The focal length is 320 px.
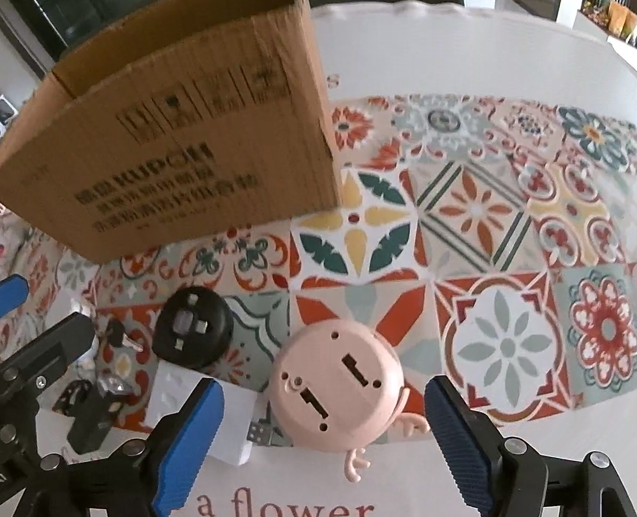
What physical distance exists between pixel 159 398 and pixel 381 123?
0.28 meters

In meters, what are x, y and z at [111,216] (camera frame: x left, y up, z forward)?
(0.146, 0.034, 0.193)

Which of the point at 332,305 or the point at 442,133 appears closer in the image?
the point at 332,305

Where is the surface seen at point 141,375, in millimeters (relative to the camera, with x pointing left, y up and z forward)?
(134, -84, 204)

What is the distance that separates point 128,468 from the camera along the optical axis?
0.06 metres

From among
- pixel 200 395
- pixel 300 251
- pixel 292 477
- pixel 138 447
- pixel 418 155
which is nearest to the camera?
pixel 138 447

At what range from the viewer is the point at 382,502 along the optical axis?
145 mm

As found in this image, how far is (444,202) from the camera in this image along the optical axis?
0.22 m

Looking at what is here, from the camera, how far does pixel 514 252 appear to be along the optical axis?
196 millimetres

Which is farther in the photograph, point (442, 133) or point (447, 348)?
point (442, 133)

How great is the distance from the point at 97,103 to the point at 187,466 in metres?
0.15

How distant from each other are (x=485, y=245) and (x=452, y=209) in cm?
3.6

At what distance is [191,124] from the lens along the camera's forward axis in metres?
0.14

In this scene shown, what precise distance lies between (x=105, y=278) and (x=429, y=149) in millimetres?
306

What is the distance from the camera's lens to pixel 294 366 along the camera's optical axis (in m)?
0.16

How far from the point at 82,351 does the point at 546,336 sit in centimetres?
26.0

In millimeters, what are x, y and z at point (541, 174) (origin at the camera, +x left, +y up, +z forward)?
(-188, 78, 221)

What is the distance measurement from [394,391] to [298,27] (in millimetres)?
168

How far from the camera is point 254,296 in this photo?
21.5cm

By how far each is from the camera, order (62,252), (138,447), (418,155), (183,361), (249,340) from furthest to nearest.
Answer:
1. (62,252)
2. (418,155)
3. (249,340)
4. (183,361)
5. (138,447)

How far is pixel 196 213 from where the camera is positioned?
21.1 cm

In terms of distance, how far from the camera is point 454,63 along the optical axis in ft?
0.99

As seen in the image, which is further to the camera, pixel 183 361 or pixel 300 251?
pixel 300 251
